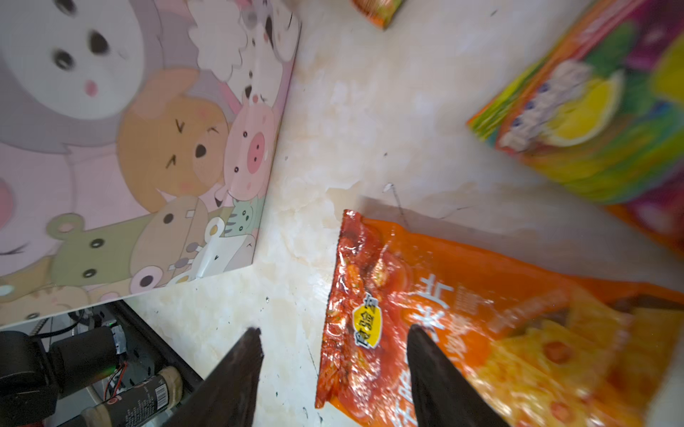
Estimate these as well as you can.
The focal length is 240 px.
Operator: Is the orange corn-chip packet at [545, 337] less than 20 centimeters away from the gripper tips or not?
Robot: Yes.
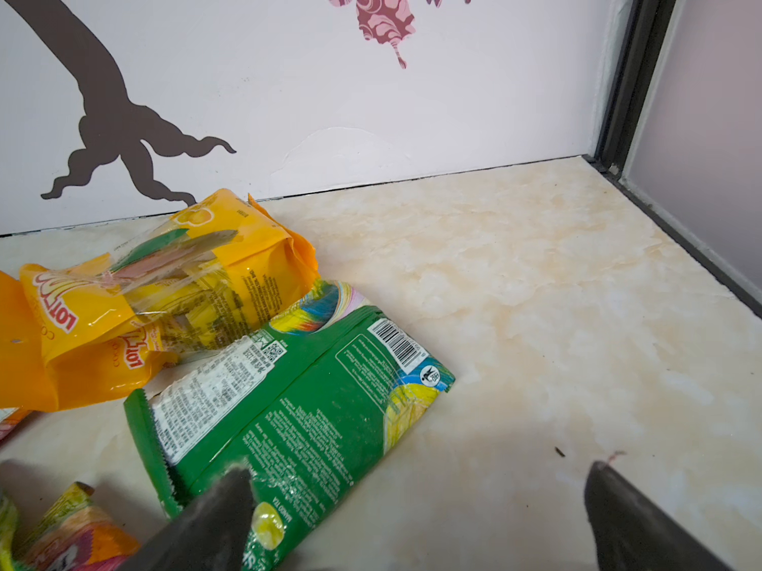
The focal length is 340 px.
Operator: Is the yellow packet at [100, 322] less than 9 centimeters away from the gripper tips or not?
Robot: No.
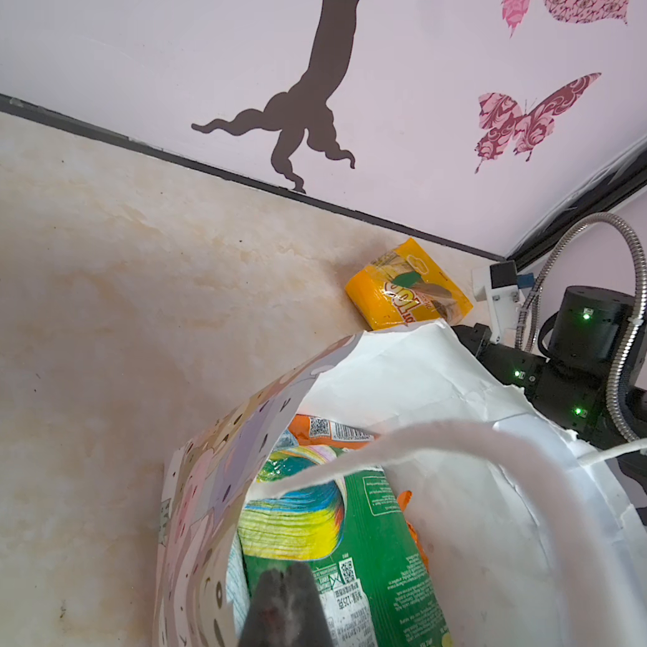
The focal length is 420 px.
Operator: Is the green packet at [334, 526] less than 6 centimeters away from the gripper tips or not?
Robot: No.
